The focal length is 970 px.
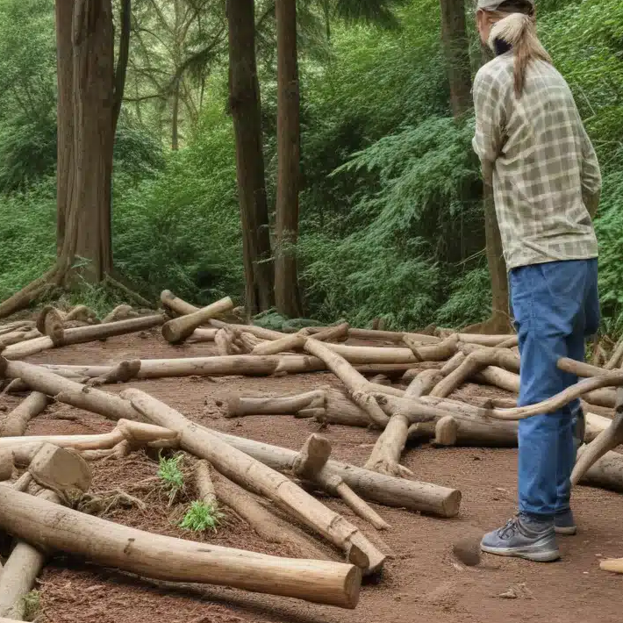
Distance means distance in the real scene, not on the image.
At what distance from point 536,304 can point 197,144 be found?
2273 cm

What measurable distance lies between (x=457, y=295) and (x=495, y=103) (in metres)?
9.50

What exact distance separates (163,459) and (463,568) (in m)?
1.74

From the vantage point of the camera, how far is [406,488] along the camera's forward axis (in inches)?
211

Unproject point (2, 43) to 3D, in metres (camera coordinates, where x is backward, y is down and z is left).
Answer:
(-29.21, -8.18, 9.43)

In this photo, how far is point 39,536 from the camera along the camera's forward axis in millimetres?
4108

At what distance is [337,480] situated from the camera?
5223 millimetres

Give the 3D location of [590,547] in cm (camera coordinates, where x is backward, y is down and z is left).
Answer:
(-493, 117, -139)

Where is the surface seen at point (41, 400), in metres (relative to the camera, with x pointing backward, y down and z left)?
(-7.60, 0.70, 2.12)

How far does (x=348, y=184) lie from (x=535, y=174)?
16122 millimetres

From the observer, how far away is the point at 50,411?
24.6ft

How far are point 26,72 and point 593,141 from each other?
20.8m

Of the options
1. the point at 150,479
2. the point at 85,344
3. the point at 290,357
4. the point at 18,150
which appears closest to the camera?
the point at 150,479

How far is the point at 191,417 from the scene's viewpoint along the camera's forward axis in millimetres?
7118

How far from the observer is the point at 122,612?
3.81 metres

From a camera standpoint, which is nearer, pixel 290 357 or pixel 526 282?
pixel 526 282

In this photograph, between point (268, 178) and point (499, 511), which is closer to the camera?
point (499, 511)

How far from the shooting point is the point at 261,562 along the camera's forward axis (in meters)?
3.78

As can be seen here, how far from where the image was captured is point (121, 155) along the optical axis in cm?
2501

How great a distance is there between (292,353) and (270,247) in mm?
8773

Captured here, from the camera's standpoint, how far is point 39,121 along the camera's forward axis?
2673cm

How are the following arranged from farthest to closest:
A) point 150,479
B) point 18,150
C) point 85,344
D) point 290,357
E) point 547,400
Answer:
point 18,150, point 85,344, point 290,357, point 150,479, point 547,400

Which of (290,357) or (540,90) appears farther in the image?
(290,357)
